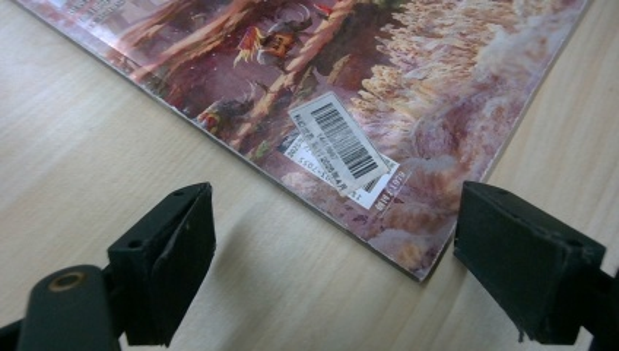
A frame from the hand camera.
<question>Tell me the x, y and z of the white barcode sticker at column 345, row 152 as seen from the camera, in millimetres, with x right, y down, z forward.</question>
<answer>(13, -8, 115)</answer>
